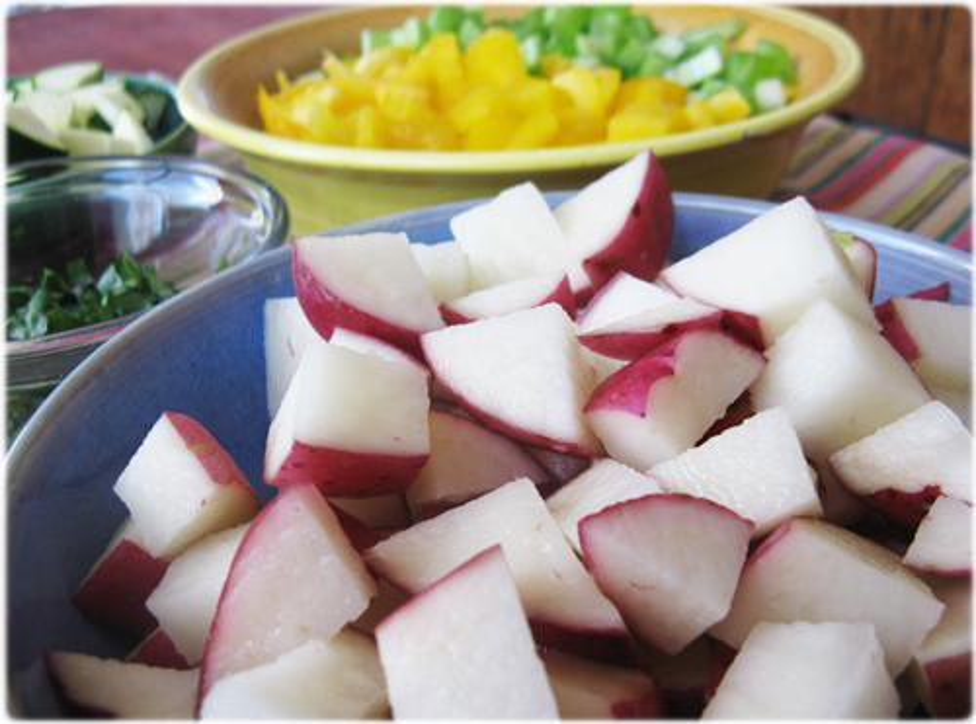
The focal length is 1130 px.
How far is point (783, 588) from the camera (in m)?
0.244
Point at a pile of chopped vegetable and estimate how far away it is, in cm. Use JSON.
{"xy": [82, 297], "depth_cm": 35.2}
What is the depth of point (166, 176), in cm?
39.2
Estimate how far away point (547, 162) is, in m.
0.354
